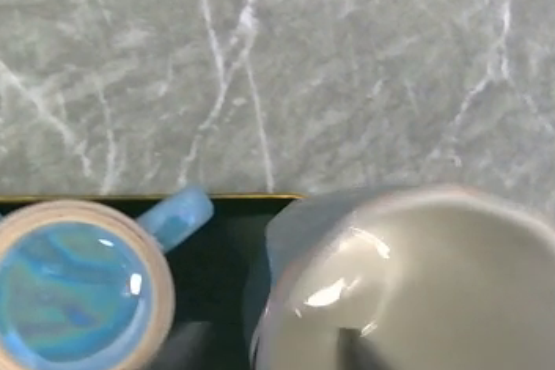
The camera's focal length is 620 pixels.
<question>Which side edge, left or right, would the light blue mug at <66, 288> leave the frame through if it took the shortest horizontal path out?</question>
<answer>left</answer>
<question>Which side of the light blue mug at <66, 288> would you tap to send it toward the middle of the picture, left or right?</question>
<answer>left</answer>
